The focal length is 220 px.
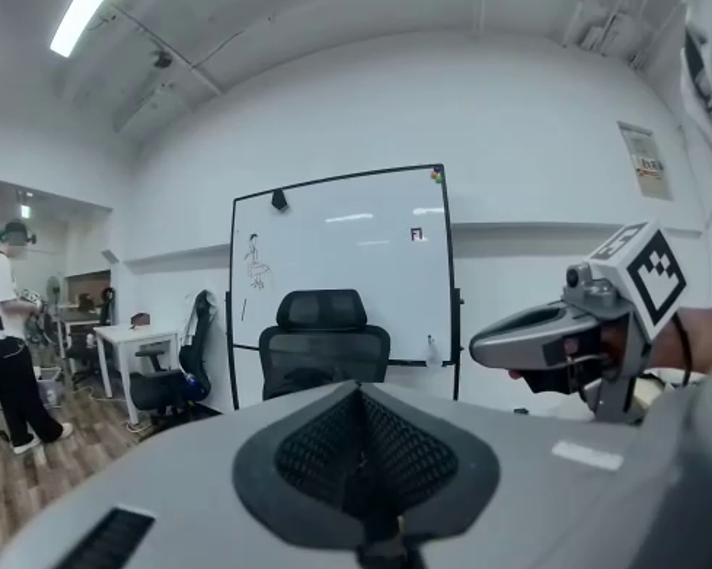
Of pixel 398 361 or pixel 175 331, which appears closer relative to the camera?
pixel 398 361

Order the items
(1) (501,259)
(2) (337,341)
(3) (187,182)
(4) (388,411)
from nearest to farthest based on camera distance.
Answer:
(4) (388,411) → (2) (337,341) → (1) (501,259) → (3) (187,182)

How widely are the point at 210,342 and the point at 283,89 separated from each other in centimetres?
215.2

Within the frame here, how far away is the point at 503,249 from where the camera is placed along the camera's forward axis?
108.1 cm

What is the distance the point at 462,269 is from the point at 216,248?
1679mm

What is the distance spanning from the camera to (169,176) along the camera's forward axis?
166.7 cm

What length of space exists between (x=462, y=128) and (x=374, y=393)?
1.42m

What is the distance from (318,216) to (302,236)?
0.434 feet

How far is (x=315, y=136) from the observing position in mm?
1229

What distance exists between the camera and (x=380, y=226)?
97.8 centimetres

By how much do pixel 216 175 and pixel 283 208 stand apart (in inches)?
36.22

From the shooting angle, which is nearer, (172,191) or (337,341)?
(337,341)

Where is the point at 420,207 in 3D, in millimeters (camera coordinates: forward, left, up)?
(933, -289, 346)

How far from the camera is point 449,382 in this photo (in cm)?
98.4

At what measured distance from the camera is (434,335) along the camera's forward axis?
2.987 ft

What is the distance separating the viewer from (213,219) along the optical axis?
1.44m

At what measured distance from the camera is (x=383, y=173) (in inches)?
38.46

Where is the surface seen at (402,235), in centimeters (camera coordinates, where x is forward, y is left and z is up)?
(95.2, -20.8, 22.0)

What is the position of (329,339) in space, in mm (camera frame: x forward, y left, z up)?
(879, 106, -227)

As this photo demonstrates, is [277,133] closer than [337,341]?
No

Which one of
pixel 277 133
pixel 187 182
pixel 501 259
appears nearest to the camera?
pixel 501 259

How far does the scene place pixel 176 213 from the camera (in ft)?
5.21

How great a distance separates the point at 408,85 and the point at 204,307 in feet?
7.11
